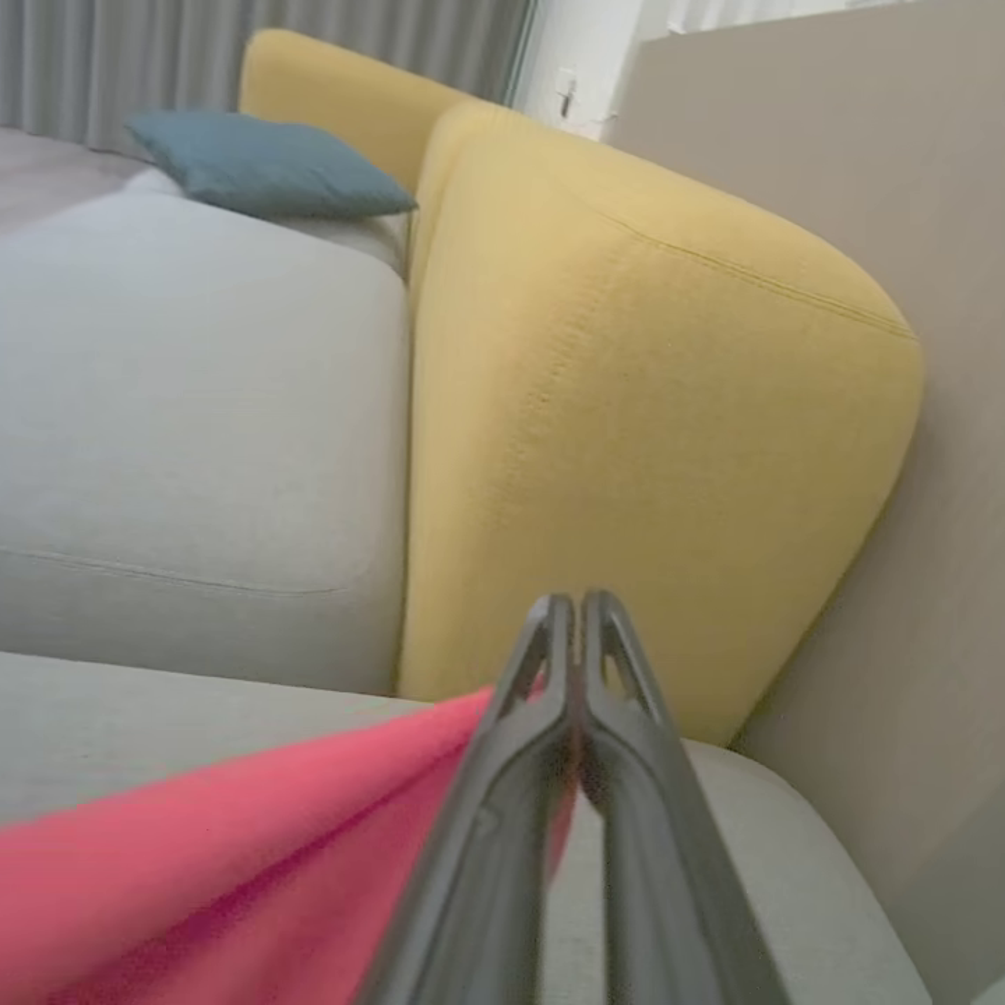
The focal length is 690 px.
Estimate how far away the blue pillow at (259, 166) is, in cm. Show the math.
Real span ≈ 51.8 cm
Edges: (145, 148), (404, 190)
Span in pixels = √((404 − 145)² + (190 − 148)²) = 262 px
Distance from the camera = focal length × real span ÷ span in pixels = 690 × 51.8 ÷ 262 = 136.4 cm
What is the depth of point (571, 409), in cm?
42.1
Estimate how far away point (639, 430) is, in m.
0.426
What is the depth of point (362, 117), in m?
2.296
